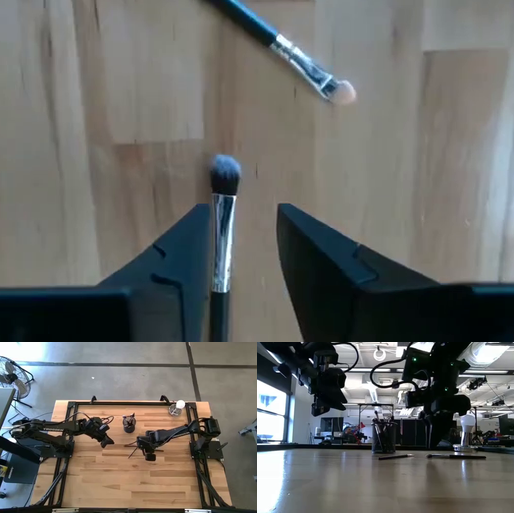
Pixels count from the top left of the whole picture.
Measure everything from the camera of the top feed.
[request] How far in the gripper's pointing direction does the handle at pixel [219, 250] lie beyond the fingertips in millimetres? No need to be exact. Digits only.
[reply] 12
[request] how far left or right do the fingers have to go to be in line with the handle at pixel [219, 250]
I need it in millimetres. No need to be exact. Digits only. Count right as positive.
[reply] -10
